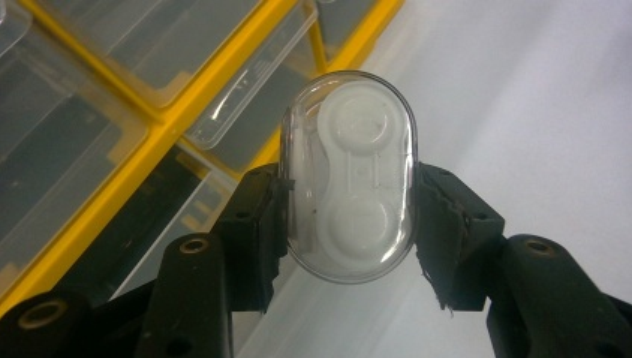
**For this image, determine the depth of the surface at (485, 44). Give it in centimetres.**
It's roughly 29.0 cm from the lens.

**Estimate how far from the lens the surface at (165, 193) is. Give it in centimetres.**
I'd say 25.6 cm.

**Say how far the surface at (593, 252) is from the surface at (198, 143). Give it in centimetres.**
Straight line: 26.4 cm.

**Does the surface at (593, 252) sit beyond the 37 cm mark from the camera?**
No.

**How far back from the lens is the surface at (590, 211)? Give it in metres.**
Roughly 0.227 m from the viewpoint.

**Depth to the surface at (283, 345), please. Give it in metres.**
Its depth is about 0.228 m.

